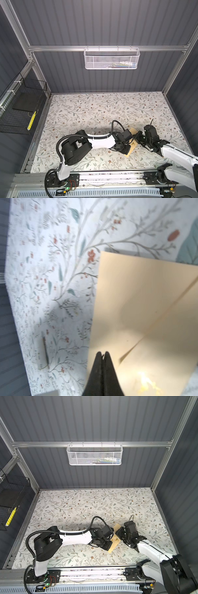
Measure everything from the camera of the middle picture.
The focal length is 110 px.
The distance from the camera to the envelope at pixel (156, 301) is 0.093 m.
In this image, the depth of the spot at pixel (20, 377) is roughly 0.634 m.
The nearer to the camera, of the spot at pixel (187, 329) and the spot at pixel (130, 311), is the spot at pixel (187, 329).
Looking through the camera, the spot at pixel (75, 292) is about 0.185 m away.
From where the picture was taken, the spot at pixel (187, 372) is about 0.087 m away.
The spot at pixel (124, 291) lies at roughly 0.115 m from the camera.
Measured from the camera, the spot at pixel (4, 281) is 0.748 m away.
